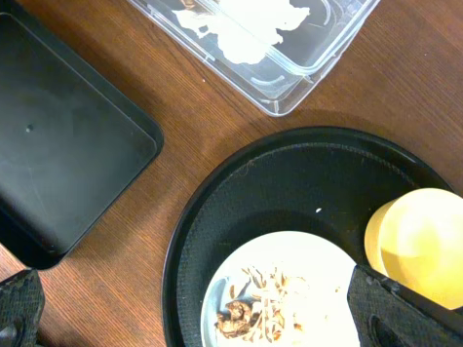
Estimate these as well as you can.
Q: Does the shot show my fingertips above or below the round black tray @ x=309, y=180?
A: below
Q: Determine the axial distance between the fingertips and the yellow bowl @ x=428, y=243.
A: 0.212 m
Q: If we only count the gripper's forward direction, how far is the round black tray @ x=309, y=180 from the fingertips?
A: 0.253 m
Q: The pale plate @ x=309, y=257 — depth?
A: 0.346 m
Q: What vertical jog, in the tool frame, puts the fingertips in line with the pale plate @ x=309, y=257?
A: 0.164 m down
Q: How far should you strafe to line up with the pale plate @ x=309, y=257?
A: 0.122 m right
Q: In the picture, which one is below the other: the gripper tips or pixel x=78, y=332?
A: pixel x=78, y=332
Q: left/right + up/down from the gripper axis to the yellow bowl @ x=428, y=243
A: 0.259 m right / 0.155 m down
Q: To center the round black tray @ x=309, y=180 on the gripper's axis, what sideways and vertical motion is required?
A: 0.128 m right / 0.097 m down
